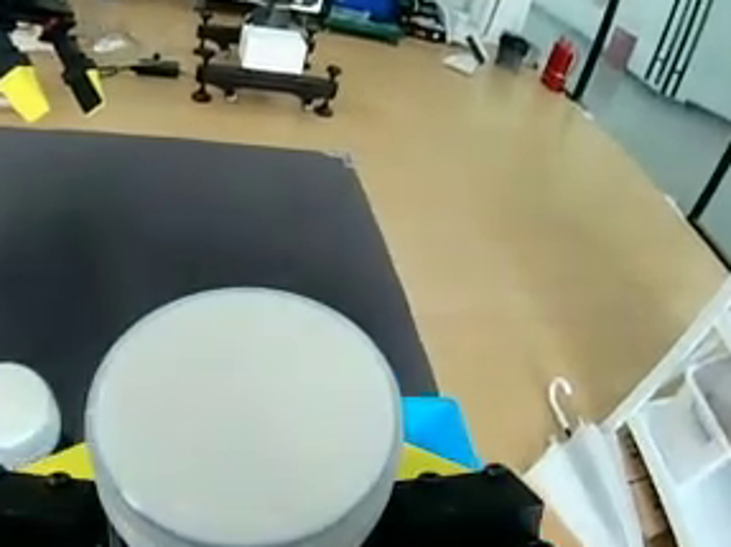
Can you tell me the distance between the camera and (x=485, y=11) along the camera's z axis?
164.82 inches

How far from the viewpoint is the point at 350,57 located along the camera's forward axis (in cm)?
328.6

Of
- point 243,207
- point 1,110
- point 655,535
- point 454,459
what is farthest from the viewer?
point 1,110

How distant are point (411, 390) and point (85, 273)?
0.33m

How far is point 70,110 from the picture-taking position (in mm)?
2001

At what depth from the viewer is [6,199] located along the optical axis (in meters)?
0.49

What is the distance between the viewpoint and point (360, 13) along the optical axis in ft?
12.06

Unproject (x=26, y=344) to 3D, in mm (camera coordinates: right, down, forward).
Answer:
(-279, 65, 385)

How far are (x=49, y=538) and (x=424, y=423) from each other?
35.3 centimetres

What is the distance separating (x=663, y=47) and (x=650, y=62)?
16.3cm

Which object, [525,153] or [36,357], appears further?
[525,153]

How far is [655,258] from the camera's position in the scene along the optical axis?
2516mm

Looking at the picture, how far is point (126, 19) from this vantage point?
9.432 ft

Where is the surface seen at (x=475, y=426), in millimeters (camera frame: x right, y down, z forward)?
(317, 428, 1461)

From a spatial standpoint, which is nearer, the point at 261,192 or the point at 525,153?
the point at 261,192

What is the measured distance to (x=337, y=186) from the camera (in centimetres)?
69.8

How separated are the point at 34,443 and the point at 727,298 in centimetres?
146.5

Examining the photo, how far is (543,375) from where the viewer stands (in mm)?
1685

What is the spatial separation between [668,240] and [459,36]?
244.4 centimetres

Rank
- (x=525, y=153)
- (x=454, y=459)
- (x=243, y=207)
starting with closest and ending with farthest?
1. (x=454, y=459)
2. (x=243, y=207)
3. (x=525, y=153)

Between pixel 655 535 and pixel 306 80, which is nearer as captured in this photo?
pixel 655 535

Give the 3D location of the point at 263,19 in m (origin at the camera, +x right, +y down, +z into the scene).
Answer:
(-0.458, -1.227, 2.358)

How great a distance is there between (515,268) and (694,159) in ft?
6.67
